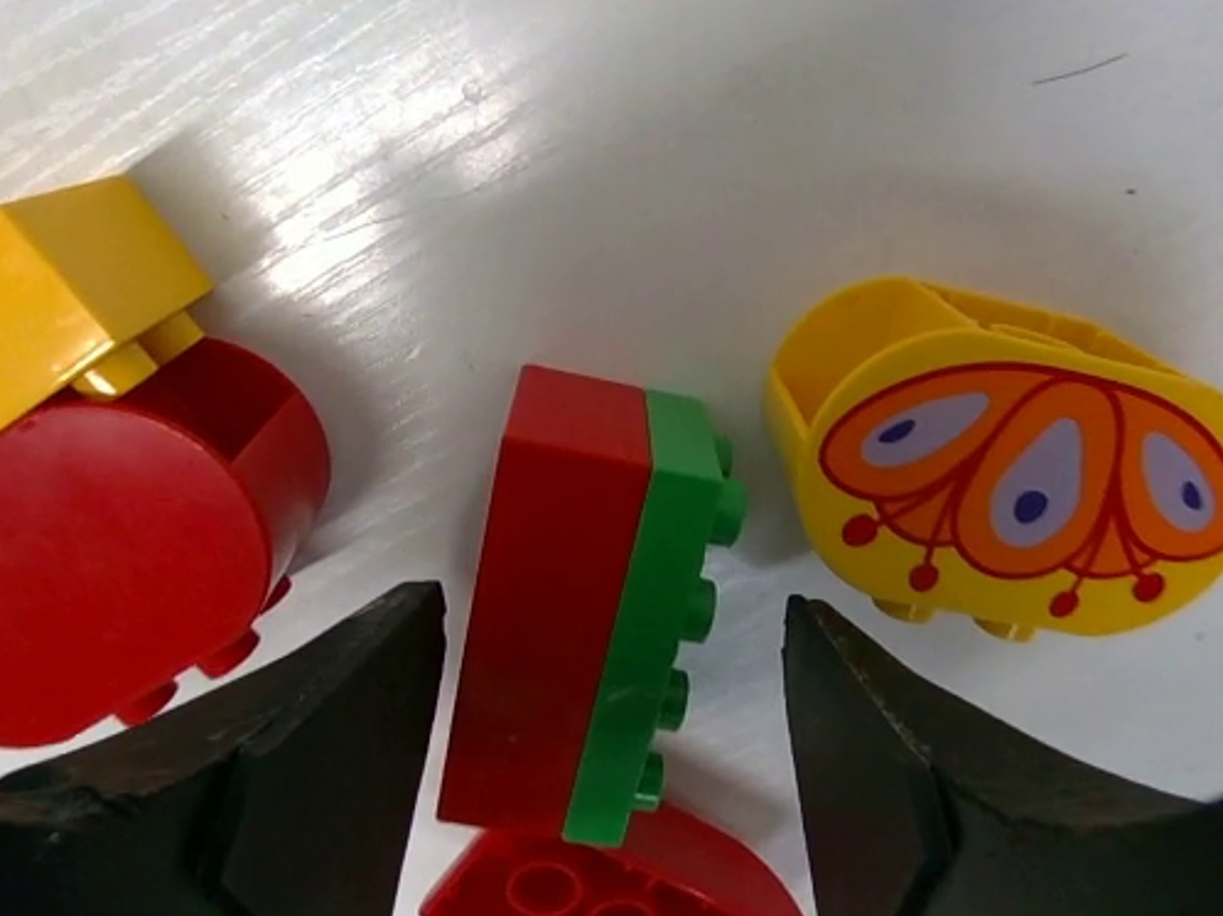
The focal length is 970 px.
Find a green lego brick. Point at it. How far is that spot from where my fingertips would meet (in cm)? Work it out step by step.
Where the fingertips would meet: pixel (606, 615), depth: about 14.9 cm
Green lego brick: pixel (691, 509), depth: about 12.4 cm
Forward = object depth - fingertip depth = 12.4 - 14.9 = -2.5 cm
Right of the fingertips: about 1.2 cm
Down from the fingertips: about -1.6 cm
Distance = sqrt(forward^2 + right^2 + down^2) = sqrt((-2.5)^2 + 1.2^2 + (-1.6)^2) = 3.2 cm
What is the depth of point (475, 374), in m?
0.15
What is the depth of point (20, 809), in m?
0.06
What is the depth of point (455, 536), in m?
0.16
